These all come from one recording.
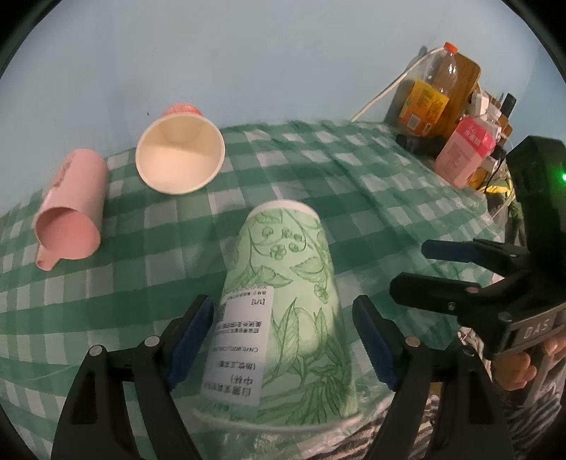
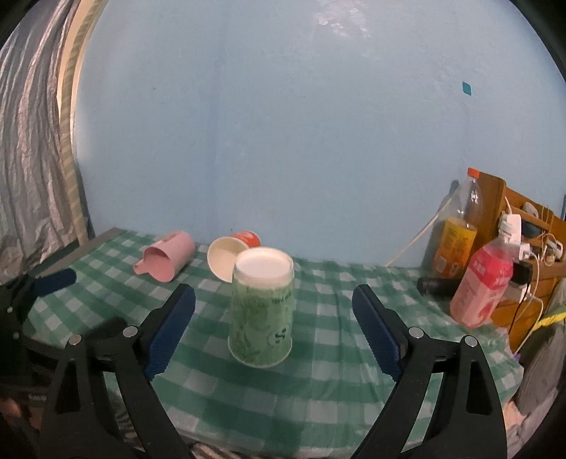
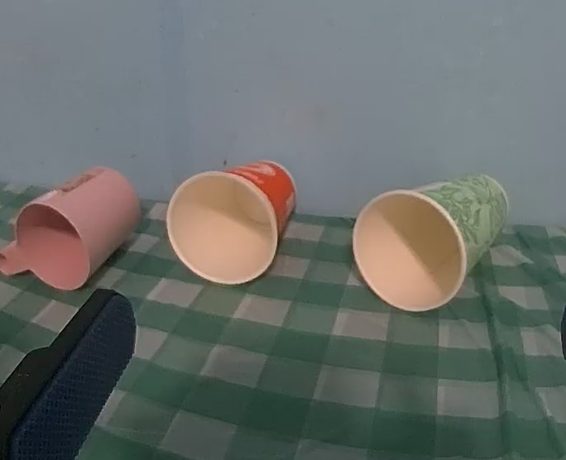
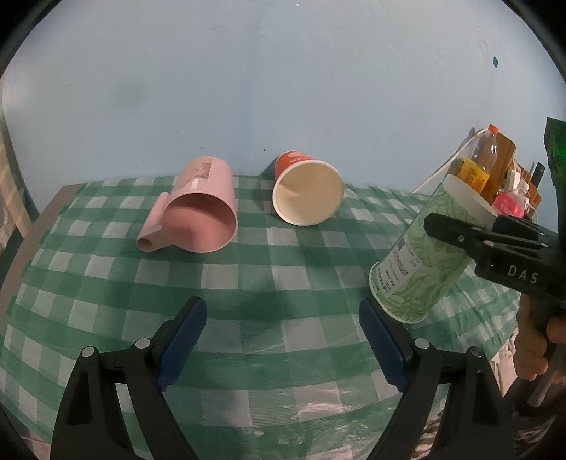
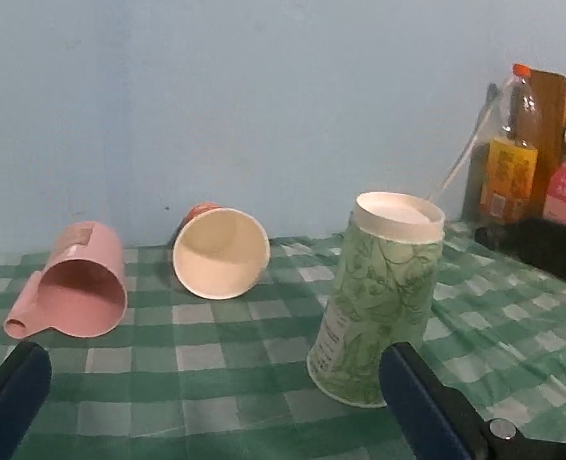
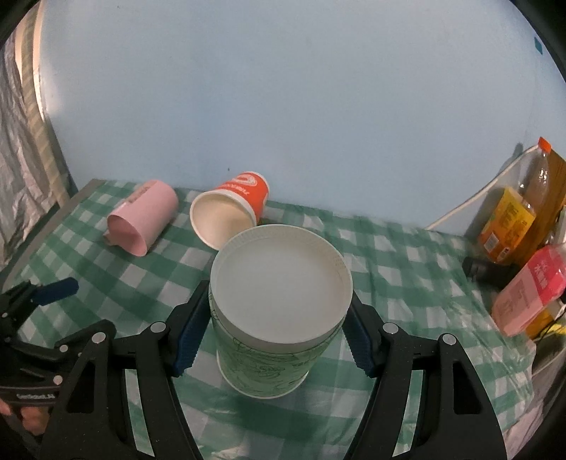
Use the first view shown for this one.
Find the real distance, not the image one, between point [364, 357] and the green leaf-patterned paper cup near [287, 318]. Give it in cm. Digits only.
11.0

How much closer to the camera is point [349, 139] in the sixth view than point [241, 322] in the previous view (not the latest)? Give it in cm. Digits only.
6.5

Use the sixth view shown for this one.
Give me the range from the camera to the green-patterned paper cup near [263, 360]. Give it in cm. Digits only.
8.3

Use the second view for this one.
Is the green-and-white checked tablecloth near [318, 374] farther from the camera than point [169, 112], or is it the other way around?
point [169, 112]

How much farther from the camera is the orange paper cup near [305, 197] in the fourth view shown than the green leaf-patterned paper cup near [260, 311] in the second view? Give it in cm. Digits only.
10.3

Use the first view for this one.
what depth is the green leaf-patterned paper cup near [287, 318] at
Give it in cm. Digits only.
8.3

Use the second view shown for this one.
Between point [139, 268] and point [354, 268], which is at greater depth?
point [354, 268]

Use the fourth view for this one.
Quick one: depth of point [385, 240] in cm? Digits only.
28.8

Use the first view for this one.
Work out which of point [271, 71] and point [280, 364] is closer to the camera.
point [280, 364]

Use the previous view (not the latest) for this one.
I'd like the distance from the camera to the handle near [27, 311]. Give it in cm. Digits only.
26.2

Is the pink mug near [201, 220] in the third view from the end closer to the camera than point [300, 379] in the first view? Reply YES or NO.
NO

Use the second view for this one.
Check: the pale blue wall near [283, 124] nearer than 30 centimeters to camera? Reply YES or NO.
NO

